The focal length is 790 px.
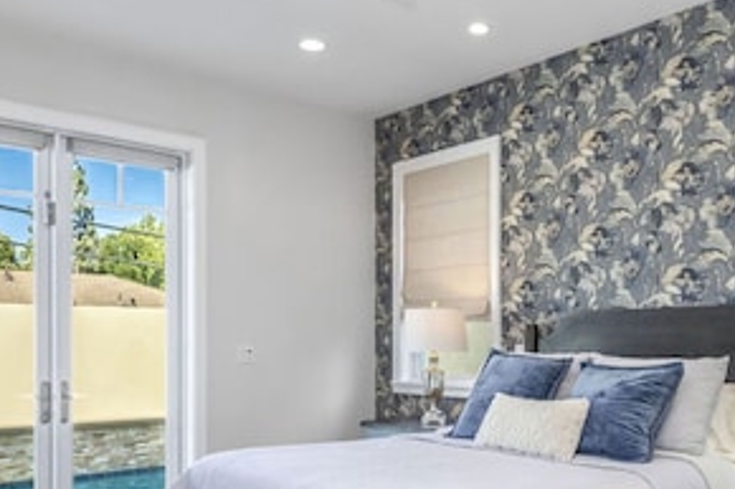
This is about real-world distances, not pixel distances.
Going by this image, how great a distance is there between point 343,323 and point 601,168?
7.41 feet

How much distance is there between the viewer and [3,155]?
15.4ft

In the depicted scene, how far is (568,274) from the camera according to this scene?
4.43 m

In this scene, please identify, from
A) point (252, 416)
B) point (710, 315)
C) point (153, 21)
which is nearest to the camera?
point (710, 315)

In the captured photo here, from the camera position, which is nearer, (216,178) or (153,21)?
(153,21)

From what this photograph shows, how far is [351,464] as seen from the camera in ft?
9.26

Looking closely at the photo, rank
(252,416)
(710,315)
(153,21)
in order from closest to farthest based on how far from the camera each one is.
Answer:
(710,315)
(153,21)
(252,416)

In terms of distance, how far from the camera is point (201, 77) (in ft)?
17.2

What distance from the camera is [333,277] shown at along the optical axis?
5700mm

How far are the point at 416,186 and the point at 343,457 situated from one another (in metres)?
2.90

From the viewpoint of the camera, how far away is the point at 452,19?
13.9ft

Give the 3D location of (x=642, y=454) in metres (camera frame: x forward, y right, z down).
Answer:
(2.85, 1.05, 0.80)

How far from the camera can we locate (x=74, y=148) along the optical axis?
488cm

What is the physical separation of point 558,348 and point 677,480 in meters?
1.67

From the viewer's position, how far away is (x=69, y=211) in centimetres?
483

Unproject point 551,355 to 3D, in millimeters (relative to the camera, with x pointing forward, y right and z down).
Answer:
(3960, 956, 578)

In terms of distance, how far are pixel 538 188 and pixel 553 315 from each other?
0.76m

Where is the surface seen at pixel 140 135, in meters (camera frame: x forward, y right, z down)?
(4.99, -1.31, -0.62)

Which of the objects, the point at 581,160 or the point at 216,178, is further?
the point at 216,178

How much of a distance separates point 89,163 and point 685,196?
338 centimetres

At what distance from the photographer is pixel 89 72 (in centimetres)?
486

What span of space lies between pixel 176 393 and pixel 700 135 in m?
3.44

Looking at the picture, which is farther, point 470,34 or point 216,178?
point 216,178
